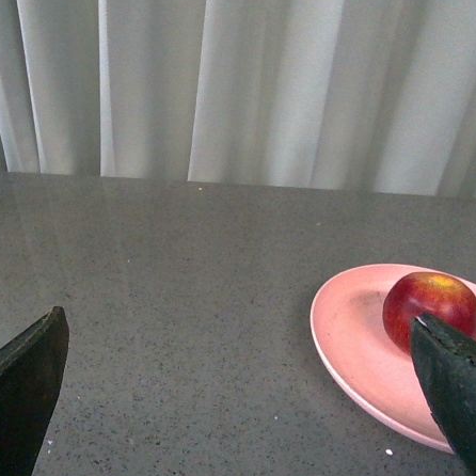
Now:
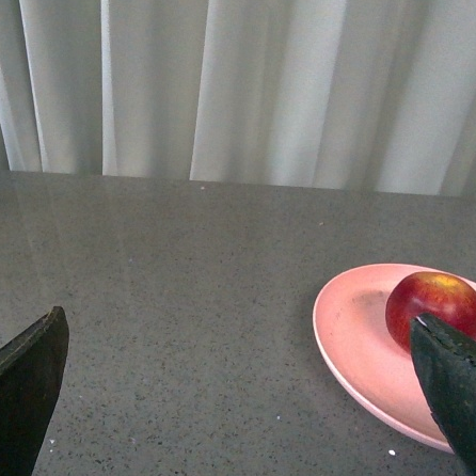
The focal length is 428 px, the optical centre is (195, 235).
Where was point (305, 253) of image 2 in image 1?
[303, 254]
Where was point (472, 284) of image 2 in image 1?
[468, 284]
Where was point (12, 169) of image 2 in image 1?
[10, 170]
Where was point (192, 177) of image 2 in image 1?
[190, 178]
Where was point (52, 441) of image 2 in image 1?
[50, 442]
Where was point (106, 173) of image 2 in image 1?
[104, 174]
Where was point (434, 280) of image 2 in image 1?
[431, 280]
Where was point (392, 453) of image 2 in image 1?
[389, 452]
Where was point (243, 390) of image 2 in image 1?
[241, 390]
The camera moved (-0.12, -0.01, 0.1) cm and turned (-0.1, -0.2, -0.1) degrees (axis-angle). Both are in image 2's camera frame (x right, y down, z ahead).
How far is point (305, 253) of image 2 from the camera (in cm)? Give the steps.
Match in image 1: (303, 254)
Lens distortion: small
Without the rotation = (303, 254) rotated by (0.1, 0.2, 0.1) degrees = (305, 253)
Disparity in x = 305 − 305 = 0 px, too small to triangulate
Estimated depth ≈ 54.9 cm
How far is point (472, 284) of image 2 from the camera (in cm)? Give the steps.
Match in image 1: (468, 284)
Lens distortion: small
Without the rotation = (468, 284) rotated by (0.1, 0.2, 0.1) degrees = (470, 284)
Disparity in x = 470 − 472 = -2 px, too small to triangulate
Estimated depth ≈ 45.2 cm
